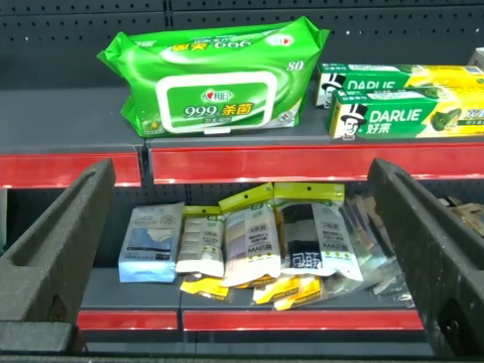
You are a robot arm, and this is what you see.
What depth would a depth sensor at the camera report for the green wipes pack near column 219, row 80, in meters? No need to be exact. 0.30m
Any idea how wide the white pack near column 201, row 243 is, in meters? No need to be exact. 0.09m
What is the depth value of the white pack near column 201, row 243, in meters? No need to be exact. 0.72m
